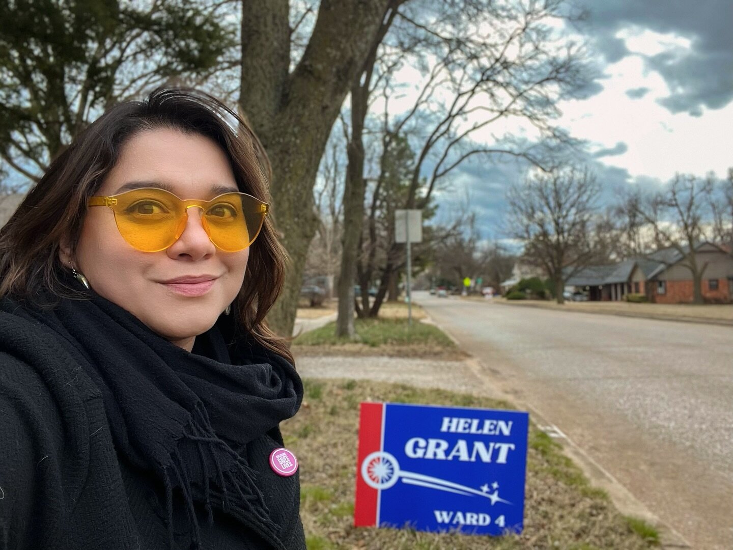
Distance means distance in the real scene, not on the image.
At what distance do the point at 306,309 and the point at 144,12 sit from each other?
21.9 metres

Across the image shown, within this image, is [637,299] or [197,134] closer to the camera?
[197,134]

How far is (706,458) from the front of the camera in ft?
16.0

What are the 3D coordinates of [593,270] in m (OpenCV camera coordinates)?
(31.81, -0.68, 75.19)

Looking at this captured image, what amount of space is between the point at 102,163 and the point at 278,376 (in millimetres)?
697

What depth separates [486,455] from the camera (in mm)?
3250

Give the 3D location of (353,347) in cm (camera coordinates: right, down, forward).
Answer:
(-29, 162, 1202)

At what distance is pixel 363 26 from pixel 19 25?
634 cm

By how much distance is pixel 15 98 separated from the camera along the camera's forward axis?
9.33m

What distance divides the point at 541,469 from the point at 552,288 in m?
65.9

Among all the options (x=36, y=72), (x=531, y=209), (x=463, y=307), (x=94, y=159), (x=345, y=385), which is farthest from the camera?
(x=531, y=209)

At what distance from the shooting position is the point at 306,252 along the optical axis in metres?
4.64

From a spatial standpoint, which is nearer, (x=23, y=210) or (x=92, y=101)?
(x=23, y=210)

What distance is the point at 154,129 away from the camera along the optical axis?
1276mm

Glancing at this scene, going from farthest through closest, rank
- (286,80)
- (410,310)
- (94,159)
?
(410,310), (286,80), (94,159)

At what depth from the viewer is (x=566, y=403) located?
23.5 feet

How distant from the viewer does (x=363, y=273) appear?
20453 mm

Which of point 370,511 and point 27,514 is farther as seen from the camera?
point 370,511

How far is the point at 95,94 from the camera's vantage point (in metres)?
10.3

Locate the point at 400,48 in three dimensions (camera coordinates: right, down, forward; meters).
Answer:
(0.86, -5.69, 13.50)

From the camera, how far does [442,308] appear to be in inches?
1519

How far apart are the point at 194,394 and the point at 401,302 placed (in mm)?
43526

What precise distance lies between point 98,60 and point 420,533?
9.91 m
